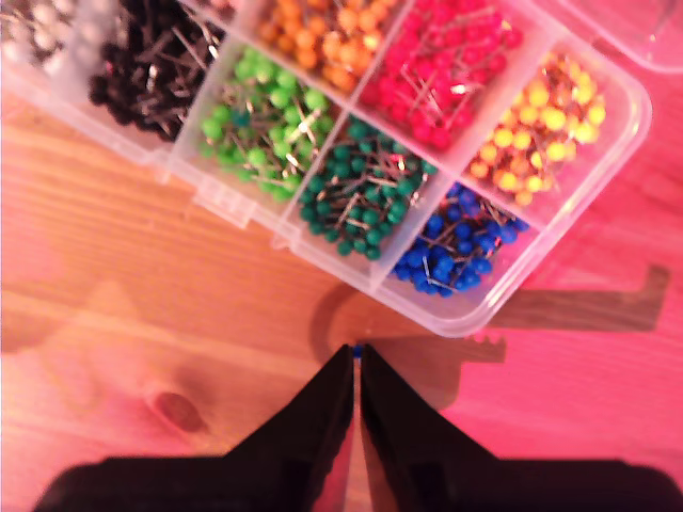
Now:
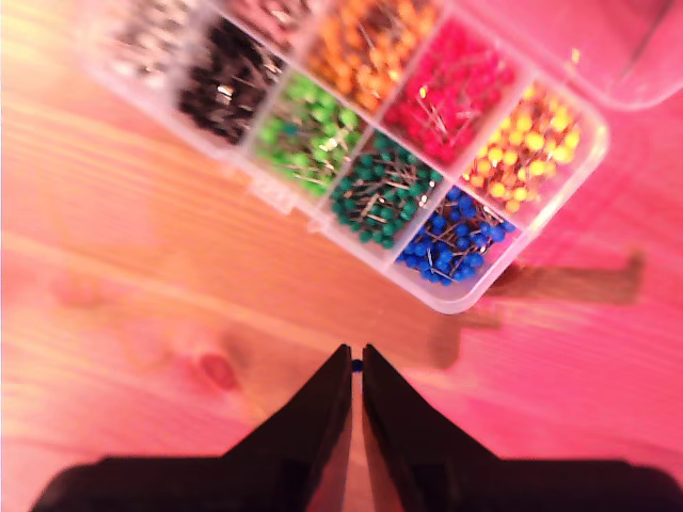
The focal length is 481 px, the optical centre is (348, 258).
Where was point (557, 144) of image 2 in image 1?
[580, 121]
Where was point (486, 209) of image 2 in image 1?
[492, 205]
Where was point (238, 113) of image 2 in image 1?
[172, 102]
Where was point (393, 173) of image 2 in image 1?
[375, 167]
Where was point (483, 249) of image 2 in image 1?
[491, 252]
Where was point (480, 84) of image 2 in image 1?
[480, 49]
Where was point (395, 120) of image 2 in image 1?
[374, 99]
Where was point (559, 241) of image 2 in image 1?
[577, 236]
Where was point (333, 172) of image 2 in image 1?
[299, 170]
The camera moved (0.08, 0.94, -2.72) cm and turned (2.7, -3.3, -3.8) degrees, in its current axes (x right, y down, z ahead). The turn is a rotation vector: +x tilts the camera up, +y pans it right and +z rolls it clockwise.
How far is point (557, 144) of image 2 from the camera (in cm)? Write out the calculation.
Same point in image 1: (580, 121)
Lens distortion: small
Corrected for the turn = (580, 121) rotated by (-2.7, 3.3, 3.8) degrees = (620, 158)
Disparity in x = 620 - 557 = 63 px
Pixels from centre = 620 - 348 = 272 px
Depth = (focal length * move right - pixels from centre * move ahead) / disparity = (481 * 0.08 - 272 * (-2.72)) / 63 = (38.48 - (-739.84)) / 63 = 778.32 / 63 = 12.4 cm
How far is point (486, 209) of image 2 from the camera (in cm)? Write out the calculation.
Same point in image 1: (492, 205)
Lens distortion: small
Corrected for the turn = (492, 205) rotated by (-2.7, 3.3, 3.8) degrees = (525, 238)
Disparity in x = 525 - 486 = 39 px
Pixels from centre = 525 - 348 = 177 px
Depth = (focal length * move right - pixels from centre * move ahead) / disparity = (481 * 0.08 - 177 * (-2.72)) / 39 = (38.48 - (-481.44)) / 39 = 519.92 / 39 = 13.3 cm
